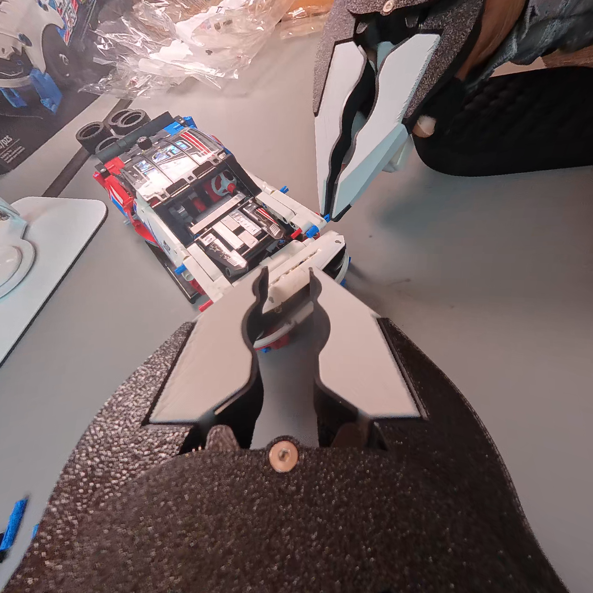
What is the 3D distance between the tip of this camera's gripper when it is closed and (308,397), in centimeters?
8.5

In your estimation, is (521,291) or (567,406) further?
(521,291)

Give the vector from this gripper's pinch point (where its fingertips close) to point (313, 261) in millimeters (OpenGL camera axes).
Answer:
(11, 9, -10)

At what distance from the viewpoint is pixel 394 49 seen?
13.7cm

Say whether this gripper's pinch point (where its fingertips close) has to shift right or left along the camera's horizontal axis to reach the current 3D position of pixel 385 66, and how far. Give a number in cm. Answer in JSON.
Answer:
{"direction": "right", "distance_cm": 5.0}

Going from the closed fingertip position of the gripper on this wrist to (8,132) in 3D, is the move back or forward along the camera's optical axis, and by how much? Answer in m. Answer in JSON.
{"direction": "forward", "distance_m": 0.212}

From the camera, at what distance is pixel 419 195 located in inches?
9.07

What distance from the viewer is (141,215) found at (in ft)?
0.706

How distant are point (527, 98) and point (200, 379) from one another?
1.187ft

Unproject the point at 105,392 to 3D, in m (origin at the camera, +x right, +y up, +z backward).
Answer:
(-0.149, -0.075, -0.194)

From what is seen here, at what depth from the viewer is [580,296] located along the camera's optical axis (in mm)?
169

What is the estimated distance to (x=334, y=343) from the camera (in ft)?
0.280

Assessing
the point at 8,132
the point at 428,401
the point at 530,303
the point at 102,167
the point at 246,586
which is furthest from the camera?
the point at 8,132

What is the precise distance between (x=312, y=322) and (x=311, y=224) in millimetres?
73

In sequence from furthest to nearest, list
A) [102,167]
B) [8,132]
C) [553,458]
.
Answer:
[8,132], [102,167], [553,458]

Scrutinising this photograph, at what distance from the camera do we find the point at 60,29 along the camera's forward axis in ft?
1.250

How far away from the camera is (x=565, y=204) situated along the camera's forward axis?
20.1 cm

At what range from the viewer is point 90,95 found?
17.33 inches

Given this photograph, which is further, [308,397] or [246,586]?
[308,397]

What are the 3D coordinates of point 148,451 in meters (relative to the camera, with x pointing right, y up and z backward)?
(-0.033, -0.035, -0.056)

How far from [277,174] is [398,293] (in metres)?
0.188

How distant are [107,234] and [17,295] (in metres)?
0.102

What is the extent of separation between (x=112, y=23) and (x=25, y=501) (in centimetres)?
60.9

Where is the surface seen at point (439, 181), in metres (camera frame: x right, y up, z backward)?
(0.134, 0.108, -0.234)

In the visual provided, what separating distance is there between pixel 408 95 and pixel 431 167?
0.427ft

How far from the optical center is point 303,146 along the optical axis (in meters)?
0.291

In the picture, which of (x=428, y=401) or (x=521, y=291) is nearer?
(x=428, y=401)
